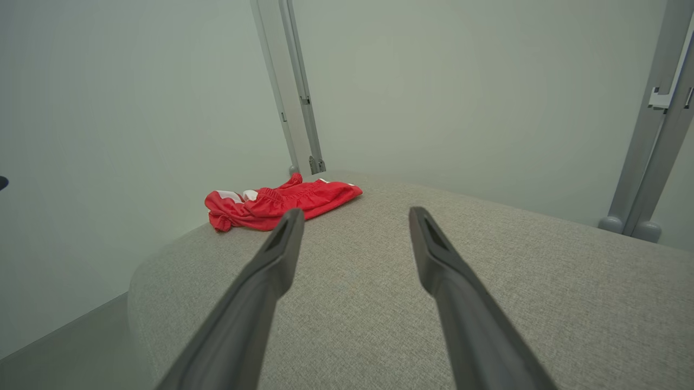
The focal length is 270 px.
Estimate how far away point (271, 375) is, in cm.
22.5
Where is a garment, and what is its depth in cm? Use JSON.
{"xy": [276, 205], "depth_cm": 42.5}
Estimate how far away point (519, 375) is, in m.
0.052
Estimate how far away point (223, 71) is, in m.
0.785
